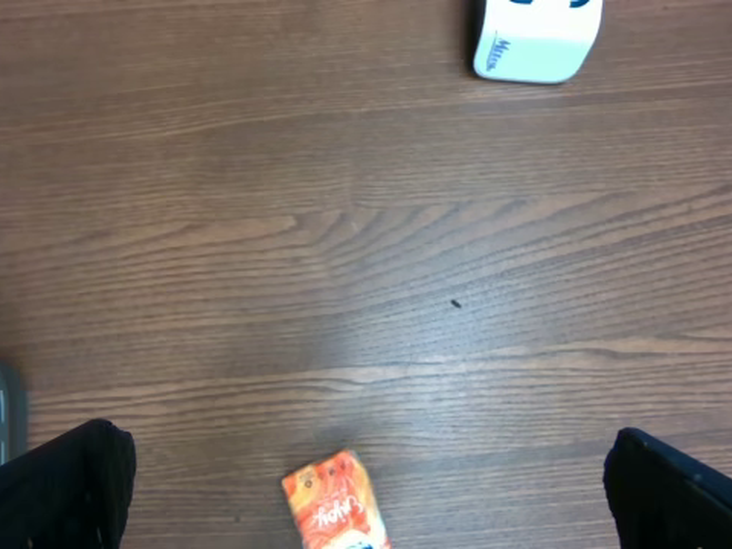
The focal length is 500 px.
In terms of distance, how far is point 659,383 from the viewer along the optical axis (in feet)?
1.22

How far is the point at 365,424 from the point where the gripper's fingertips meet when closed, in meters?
0.27

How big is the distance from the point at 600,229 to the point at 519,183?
0.07 meters

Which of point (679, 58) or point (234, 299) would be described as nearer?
point (234, 299)

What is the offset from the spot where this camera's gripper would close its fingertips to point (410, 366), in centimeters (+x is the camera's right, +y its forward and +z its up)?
(3.5, 27.5, -3.5)

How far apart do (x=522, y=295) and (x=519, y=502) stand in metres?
0.15

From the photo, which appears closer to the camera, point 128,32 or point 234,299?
point 234,299

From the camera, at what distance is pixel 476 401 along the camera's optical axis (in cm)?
36.5

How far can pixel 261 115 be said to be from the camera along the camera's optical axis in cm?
41.8

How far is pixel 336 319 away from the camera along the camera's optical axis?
37.7 centimetres

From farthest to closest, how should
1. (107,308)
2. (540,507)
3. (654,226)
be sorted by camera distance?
(654,226)
(107,308)
(540,507)

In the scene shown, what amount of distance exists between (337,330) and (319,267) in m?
0.05

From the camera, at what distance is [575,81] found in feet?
1.43

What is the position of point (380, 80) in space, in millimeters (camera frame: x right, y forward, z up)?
(12, 429, 168)

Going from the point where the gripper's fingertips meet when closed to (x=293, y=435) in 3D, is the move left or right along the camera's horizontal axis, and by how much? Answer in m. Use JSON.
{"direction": "left", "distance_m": 0.051}

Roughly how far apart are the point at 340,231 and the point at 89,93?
0.25m

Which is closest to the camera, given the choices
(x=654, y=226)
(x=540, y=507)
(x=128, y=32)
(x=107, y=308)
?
(x=540, y=507)

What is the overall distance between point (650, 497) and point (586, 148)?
1.285 feet

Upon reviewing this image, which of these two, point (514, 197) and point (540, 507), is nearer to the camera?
point (540, 507)

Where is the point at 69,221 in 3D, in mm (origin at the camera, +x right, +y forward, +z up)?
(-235, 390, 42)

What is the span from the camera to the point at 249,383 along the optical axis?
1.192 feet

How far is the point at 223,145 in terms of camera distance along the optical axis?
0.41 metres

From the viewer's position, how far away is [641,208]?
1.335ft

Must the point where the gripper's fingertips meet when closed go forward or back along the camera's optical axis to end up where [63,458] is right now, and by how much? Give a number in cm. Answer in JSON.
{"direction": "back", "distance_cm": 1.8}

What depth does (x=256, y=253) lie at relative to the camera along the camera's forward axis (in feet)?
1.27

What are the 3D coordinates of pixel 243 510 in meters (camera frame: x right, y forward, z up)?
(-0.086, 0.342, -0.164)

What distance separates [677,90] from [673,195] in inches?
4.05
